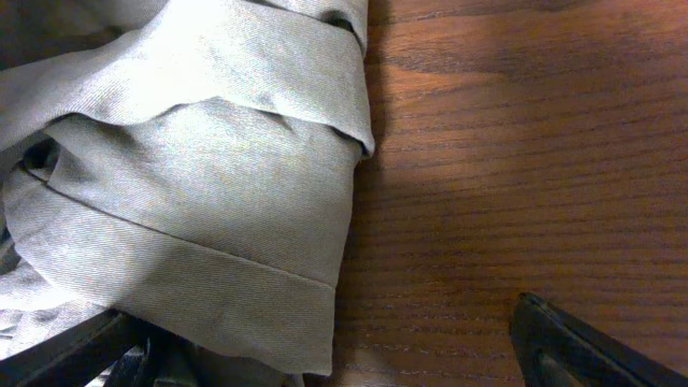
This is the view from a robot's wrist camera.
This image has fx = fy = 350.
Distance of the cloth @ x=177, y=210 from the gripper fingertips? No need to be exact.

2 inches

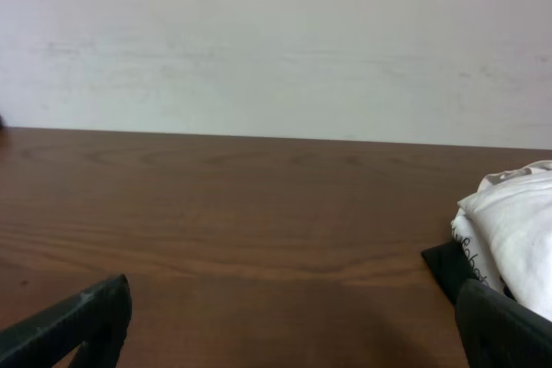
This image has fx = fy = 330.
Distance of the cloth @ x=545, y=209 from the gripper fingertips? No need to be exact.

9 inches

